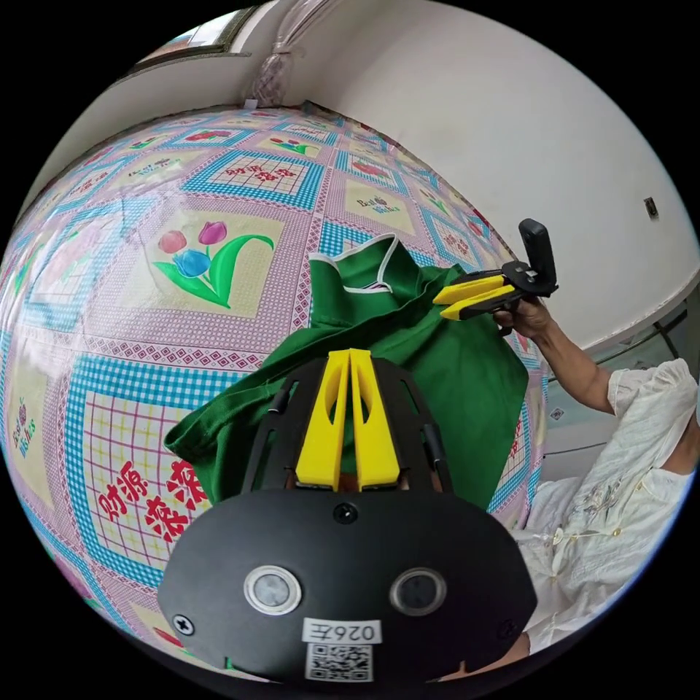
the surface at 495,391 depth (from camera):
41.6 centimetres
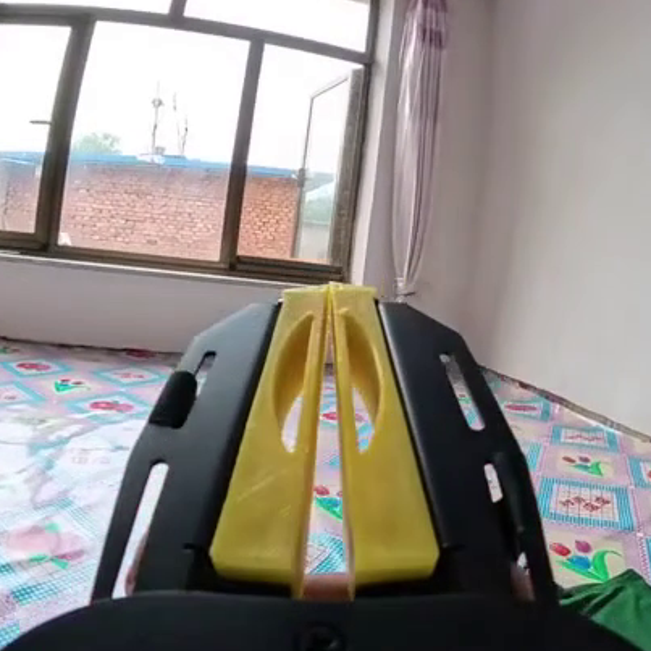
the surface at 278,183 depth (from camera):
278.6 centimetres
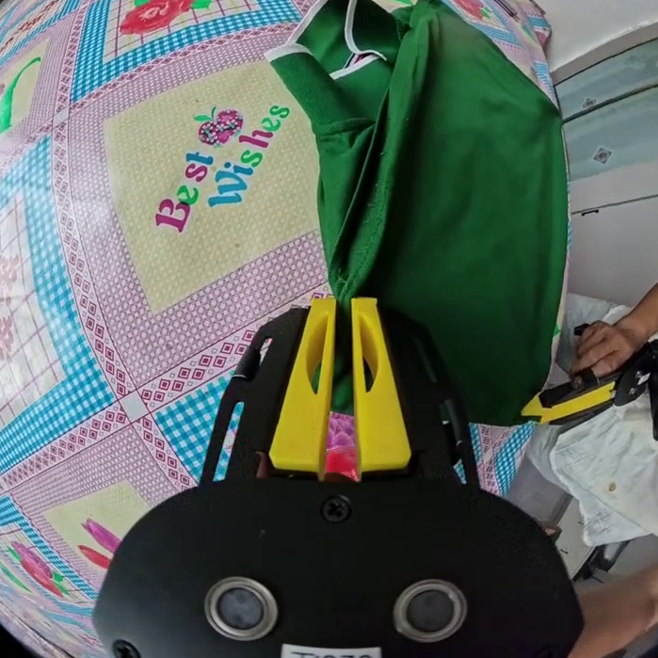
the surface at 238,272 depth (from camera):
23.2 centimetres
